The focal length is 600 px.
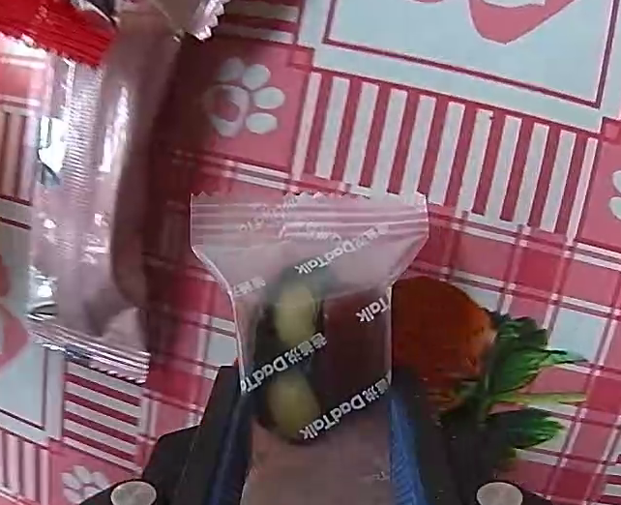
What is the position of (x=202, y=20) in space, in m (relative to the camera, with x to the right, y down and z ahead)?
(-0.026, -0.055, 0.132)

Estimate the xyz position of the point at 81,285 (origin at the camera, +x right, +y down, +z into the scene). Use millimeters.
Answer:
(-65, 10, 161)

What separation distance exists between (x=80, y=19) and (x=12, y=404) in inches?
5.36

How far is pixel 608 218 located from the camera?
0.460 feet

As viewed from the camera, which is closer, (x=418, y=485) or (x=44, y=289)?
(x=418, y=485)

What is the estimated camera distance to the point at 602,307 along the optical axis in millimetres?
145

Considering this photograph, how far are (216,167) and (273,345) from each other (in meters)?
0.061

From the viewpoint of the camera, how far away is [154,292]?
167 millimetres

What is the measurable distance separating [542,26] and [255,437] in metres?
0.118

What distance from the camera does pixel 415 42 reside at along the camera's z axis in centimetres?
14.1

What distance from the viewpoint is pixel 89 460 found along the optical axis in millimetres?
185

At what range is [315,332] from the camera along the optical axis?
0.376 ft

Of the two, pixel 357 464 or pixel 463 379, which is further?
pixel 463 379

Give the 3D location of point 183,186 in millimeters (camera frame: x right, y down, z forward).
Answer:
(-35, -18, 160)

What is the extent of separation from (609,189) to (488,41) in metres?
0.049

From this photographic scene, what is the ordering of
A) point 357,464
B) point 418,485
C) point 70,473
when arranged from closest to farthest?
1. point 418,485
2. point 357,464
3. point 70,473

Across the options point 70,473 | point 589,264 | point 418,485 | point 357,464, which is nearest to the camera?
point 418,485

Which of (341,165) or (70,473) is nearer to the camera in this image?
(341,165)

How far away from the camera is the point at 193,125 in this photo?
0.156 meters

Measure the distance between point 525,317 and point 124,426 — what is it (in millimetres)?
126

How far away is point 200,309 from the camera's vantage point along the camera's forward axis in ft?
0.543

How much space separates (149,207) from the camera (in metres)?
0.162

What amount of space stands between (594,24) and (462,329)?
8.7 cm
